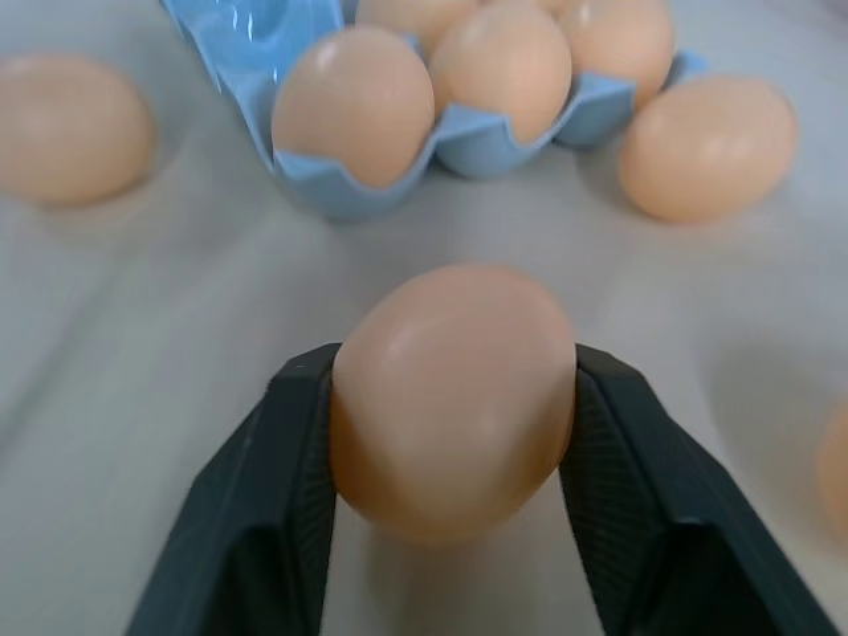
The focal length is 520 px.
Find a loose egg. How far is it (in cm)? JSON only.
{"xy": [452, 398], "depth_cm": 7.5}
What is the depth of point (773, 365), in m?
0.12
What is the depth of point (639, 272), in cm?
13.7
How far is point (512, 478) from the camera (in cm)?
7.5
